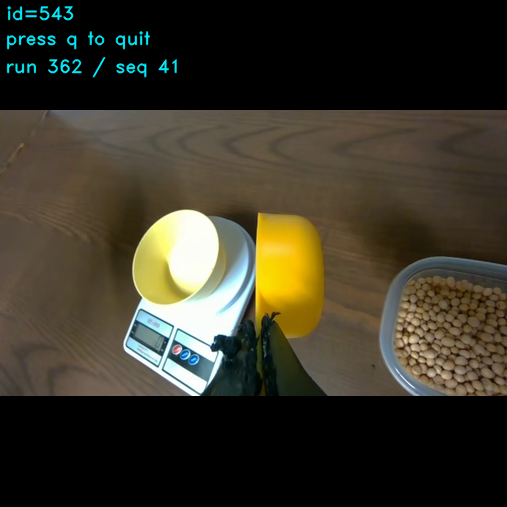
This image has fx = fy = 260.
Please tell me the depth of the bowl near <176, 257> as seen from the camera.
The camera sees the bowl near <176, 257> at a depth of 34.6 centimetres.
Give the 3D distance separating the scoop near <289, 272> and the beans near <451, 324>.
Between the scoop near <289, 272> and the beans near <451, 324>, the distance is 19.5 centimetres.
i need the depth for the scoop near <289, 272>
From where the picture was taken, the scoop near <289, 272> is about 11.0 centimetres away.
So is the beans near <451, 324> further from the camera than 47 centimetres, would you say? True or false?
False
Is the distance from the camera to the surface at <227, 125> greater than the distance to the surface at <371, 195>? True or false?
True
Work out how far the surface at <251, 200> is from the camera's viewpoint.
The range from the camera to the surface at <251, 200> is 40.0 centimetres.
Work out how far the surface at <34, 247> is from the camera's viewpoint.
The depth of the surface at <34, 247> is 54.5 centimetres.
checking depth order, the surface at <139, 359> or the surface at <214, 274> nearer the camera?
In the comparison between the surface at <139, 359> and the surface at <214, 274>, the closer to the camera is the surface at <214, 274>.
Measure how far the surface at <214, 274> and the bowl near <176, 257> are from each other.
From the surface at <214, 274> to the bowl near <176, 257> it is 8.5 centimetres.
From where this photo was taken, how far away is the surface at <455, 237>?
The surface at <455, 237> lies at roughly 28.6 centimetres from the camera.
